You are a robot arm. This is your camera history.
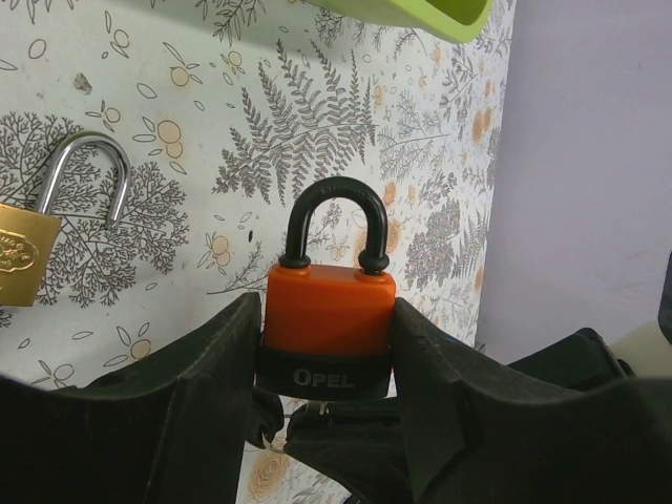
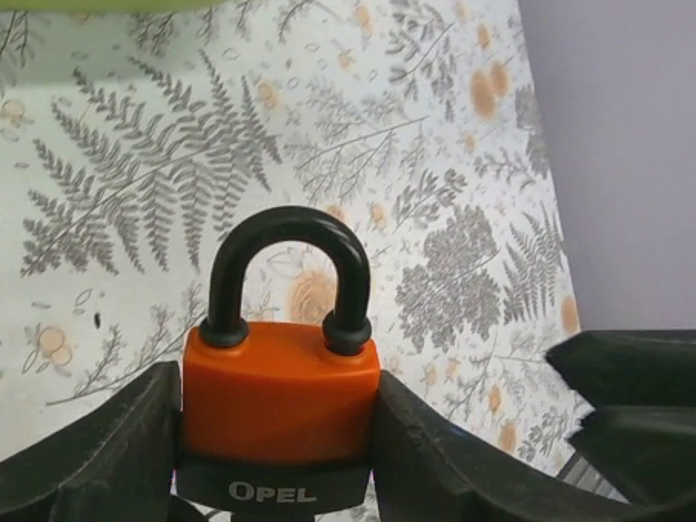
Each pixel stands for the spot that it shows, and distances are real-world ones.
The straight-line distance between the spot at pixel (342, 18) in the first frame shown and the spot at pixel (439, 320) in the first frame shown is 36.9 cm.
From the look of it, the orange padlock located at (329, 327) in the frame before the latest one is 13.0 cm from the camera.
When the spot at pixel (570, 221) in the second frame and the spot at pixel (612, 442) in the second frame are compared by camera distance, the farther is the spot at pixel (570, 221) in the second frame.
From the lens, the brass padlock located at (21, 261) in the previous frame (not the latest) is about 12.9 cm away.
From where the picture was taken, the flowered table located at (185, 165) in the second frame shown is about 28.3 cm away.
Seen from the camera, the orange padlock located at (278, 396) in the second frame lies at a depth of 12.0 cm.
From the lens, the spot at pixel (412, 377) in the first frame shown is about 10.2 cm away.
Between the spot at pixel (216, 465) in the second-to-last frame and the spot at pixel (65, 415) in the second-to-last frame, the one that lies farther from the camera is the spot at pixel (216, 465) in the second-to-last frame.
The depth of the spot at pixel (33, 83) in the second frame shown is 23.1 cm.
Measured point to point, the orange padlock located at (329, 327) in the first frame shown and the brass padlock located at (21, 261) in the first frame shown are 10.0 cm apart.
